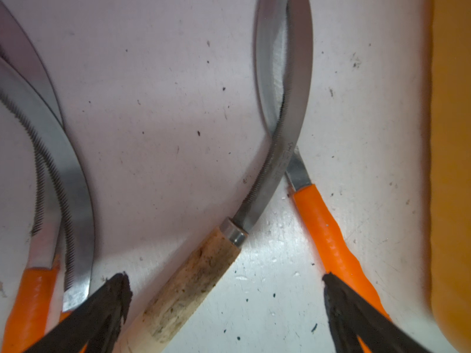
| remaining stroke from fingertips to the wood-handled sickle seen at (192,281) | 1.0 cm |
